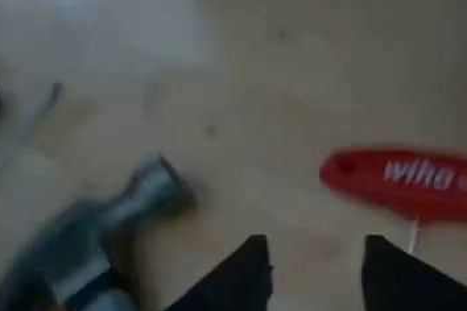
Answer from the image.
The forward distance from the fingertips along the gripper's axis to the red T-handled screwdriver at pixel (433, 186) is 0.05 metres.
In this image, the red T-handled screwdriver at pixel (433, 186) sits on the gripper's right.
